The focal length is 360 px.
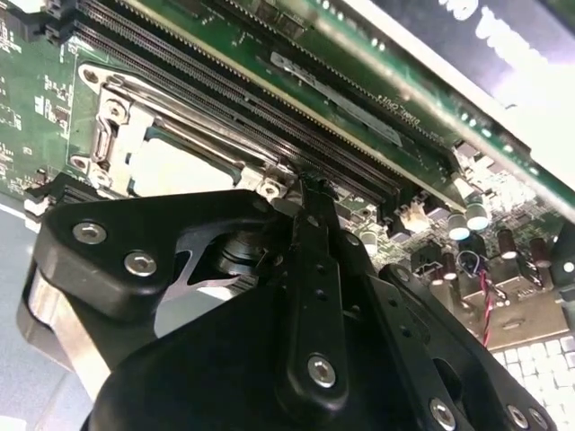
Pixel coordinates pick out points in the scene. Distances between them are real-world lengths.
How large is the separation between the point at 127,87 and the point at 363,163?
9.4 centimetres

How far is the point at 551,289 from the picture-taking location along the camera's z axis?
15.8cm

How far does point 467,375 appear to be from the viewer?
0.087m

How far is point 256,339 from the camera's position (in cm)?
7.0

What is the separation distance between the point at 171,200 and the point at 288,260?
0.035 metres

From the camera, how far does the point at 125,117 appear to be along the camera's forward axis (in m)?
0.138

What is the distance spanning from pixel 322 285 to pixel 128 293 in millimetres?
42

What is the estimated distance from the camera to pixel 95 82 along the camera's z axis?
134 mm

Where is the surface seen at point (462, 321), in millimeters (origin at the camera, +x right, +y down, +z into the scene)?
(88, 54, 176)

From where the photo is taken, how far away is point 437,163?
121 millimetres

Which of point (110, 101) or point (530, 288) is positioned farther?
point (530, 288)

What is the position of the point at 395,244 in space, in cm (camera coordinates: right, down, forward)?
(5.5, 1.6, 18.0)

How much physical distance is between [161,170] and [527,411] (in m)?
0.147

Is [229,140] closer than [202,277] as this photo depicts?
No

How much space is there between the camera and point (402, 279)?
0.115 meters

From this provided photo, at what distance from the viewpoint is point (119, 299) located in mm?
66

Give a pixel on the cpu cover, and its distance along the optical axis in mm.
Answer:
(118,135), 146 mm

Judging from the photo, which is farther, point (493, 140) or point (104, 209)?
point (104, 209)
